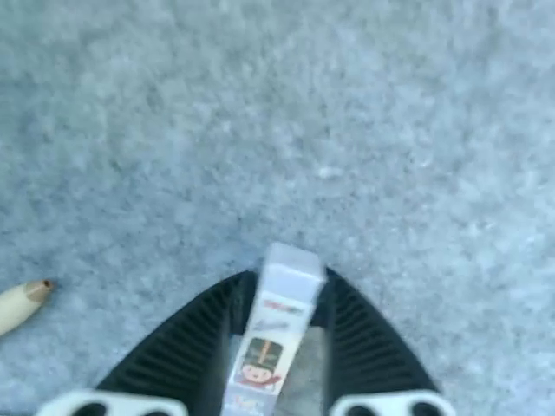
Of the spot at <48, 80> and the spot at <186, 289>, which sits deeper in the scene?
The spot at <186, 289>.
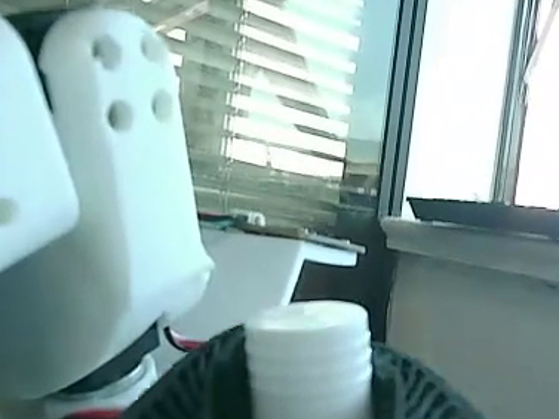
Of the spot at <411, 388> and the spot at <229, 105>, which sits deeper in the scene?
The spot at <229, 105>.
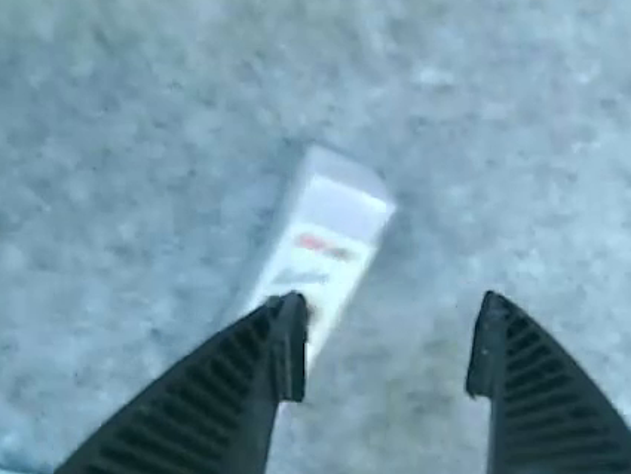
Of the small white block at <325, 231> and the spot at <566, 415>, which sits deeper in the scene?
The small white block at <325, 231>.
